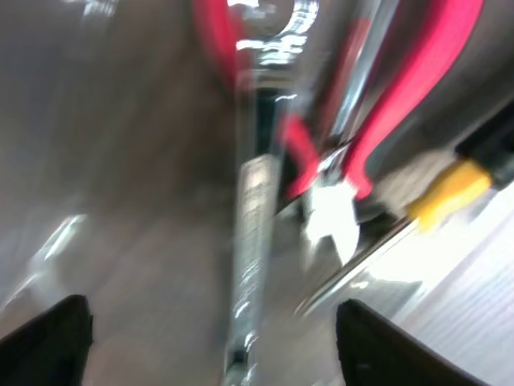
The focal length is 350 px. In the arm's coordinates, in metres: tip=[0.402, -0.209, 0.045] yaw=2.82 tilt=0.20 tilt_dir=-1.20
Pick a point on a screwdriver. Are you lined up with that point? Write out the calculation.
Screwdriver: pixel (511, 143)
Spot straight below the gripper: (230, 235)
Error right in the picture ≈ 0.083 m
Error up in the picture ≈ 0.046 m
Picture right, in the arm's axes = (cos(yaw), sin(yaw)) = (cos(2.82), sin(2.82)) = (-0.949, 0.316)
Picture up, in the arm's axes = (-sin(yaw), cos(yaw)) = (-0.316, -0.949)
Move = error right × picture right + error up × picture up = 0.083 × (-0.949, 0.316) + 0.046 × (-0.316, -0.949) = (-0.093, -0.017) m
Target = tip + move = (0.402, -0.209) + (-0.093, -0.017) = (0.309, -0.226) m
Length of the move = √((-0.093)² + (-0.017)²) = 0.095 m
Lined up (within 0.02 m)? 0.095 ≥ 0.02, so no
